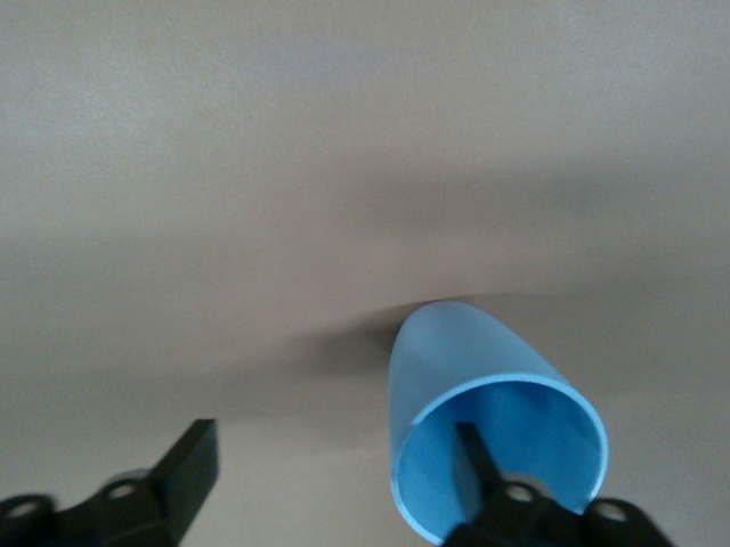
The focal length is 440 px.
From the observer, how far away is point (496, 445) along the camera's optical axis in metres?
0.211

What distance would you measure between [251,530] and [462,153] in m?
0.273

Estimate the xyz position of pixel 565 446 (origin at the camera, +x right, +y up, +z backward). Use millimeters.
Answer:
(80, -69, -178)

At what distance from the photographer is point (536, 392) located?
0.661 ft

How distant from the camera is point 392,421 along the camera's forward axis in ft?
0.554

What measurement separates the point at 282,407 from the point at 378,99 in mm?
181

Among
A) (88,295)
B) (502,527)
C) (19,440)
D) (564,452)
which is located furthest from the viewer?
(19,440)

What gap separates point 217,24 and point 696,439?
0.370 metres

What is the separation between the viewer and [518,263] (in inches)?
9.56

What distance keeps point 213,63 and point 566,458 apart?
0.232 meters

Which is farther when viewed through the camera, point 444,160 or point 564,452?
point 444,160

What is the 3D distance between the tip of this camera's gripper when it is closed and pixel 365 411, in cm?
10.7

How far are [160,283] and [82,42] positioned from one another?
0.118 meters

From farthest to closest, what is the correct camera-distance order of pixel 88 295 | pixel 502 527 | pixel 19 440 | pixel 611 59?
pixel 19 440, pixel 88 295, pixel 611 59, pixel 502 527

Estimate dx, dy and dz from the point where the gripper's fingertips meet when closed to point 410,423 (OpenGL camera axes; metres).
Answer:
(0.025, 0.010, 0.015)

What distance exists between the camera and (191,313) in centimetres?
24.3

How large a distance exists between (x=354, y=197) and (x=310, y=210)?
0.023 meters

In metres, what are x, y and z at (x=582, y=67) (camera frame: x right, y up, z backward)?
(0.105, 0.101, -0.213)

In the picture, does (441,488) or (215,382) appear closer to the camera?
(441,488)

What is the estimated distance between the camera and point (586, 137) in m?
0.223

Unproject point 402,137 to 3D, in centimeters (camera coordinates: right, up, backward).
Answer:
(1.7, 6.9, -21.9)

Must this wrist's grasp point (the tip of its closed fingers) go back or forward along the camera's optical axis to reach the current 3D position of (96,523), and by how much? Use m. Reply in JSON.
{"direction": "back", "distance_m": 0.066}

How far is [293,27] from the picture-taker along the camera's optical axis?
202 mm

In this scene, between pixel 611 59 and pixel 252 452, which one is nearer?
pixel 611 59

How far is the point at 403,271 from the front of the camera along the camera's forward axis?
9.49 inches

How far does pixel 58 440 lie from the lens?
0.866ft

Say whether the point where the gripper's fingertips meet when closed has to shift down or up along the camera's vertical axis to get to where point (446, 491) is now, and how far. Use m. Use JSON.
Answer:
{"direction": "down", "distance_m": 0.034}
